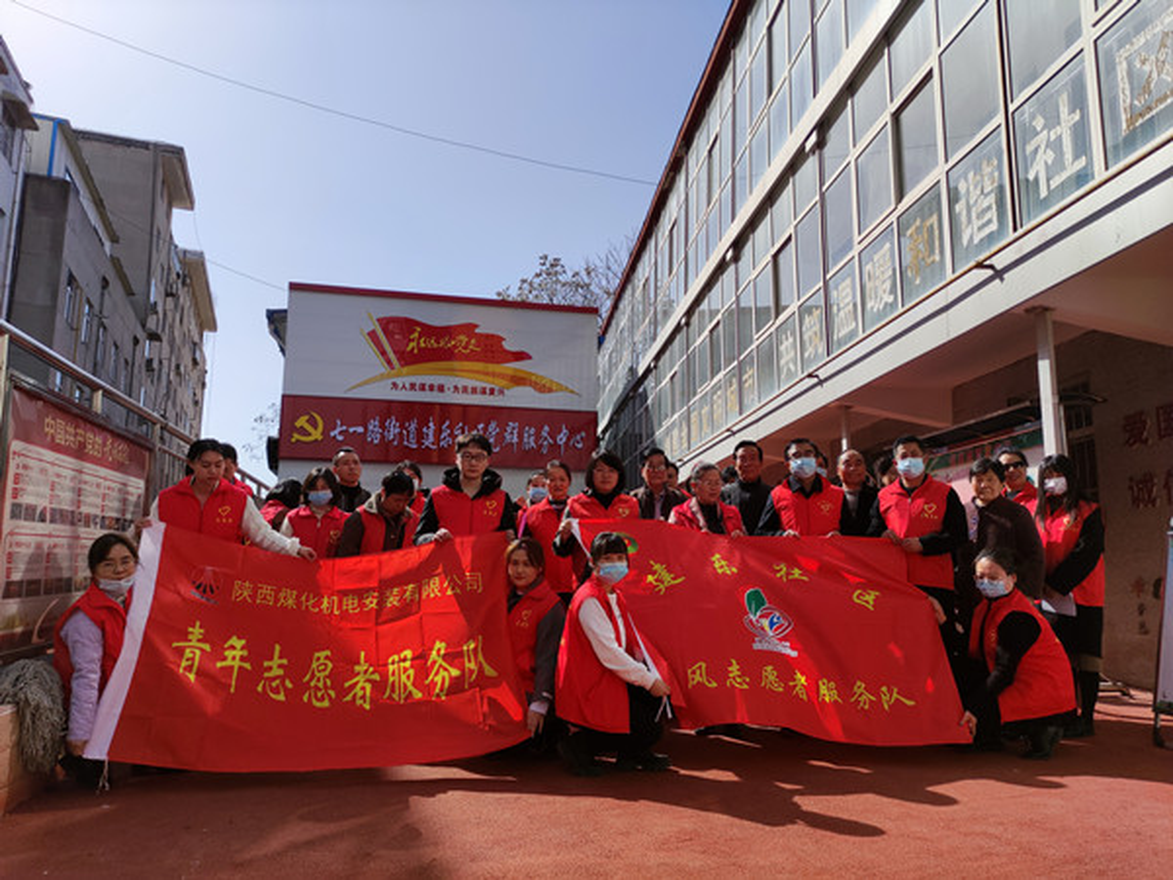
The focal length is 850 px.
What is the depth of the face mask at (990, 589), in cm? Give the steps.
Endpoints: (976, 586), (1008, 590)
Actual size ≈ 16.0 cm
Size in pixels = √((1008 - 976)² + (590 - 586)²) = 32 px
Distance from the camera = focal length × actual size / size in pixels = 850 × 16.0 / 32 = 425.0 cm
